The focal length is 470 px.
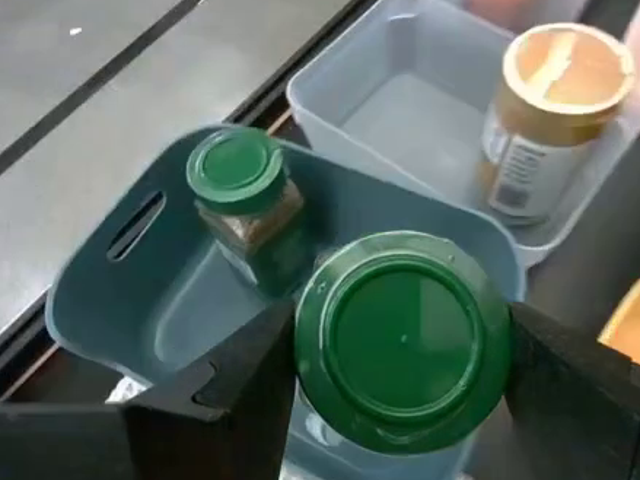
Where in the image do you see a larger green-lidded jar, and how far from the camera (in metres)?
(404,339), 0.094 metres

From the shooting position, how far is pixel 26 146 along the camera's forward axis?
155.5 cm

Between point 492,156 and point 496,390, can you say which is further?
point 492,156

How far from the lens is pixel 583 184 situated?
265mm

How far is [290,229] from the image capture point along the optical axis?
250 mm

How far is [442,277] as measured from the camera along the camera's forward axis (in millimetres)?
95

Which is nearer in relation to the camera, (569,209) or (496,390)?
(496,390)

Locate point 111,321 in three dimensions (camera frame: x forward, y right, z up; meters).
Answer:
(0.264, -0.114, -0.045)

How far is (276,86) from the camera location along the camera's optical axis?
368 mm

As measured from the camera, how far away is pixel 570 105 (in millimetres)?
209

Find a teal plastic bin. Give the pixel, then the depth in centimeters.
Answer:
(149, 291), 29.1 centimeters

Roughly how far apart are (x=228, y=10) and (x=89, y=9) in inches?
22.00

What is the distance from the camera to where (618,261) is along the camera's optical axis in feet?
0.938

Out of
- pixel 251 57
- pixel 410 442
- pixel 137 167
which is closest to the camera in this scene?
pixel 410 442

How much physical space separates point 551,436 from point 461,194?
0.845 feet

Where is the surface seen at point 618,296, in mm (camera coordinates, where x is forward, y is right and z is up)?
(277, 182, -35)

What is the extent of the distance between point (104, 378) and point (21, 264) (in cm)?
126.6

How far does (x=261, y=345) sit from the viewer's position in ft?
0.269

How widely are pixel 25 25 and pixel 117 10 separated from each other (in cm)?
36.0
